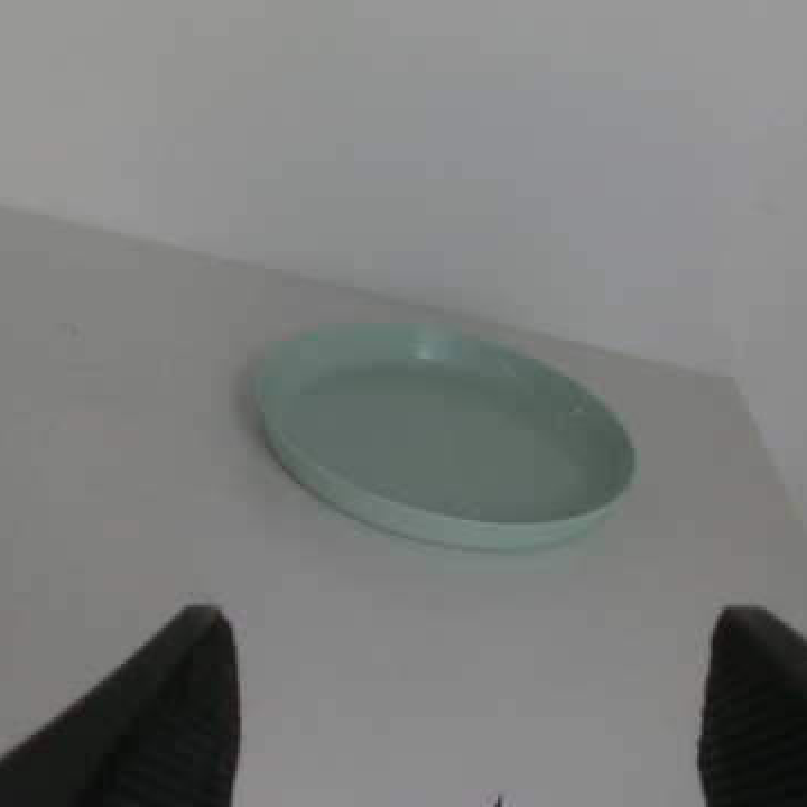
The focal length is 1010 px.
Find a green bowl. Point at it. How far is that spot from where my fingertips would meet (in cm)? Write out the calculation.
Where the fingertips would meet: at (473, 682), depth ≈ 11.9 cm
Green bowl: at (447, 433), depth ≈ 51.2 cm
Ahead = object depth - fingertip depth = 51.2 - 11.9 = 39.3 cm
Right of the fingertips ≈ 1.1 cm
Down from the fingertips ≈ -1.9 cm
Straight-line distance = √(ahead² + right² + down²) = √(39.3² + 1.1² + (-1.9)²) = 39.4 cm
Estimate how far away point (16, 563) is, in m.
0.360
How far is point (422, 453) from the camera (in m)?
0.488
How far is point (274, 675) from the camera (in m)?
0.338
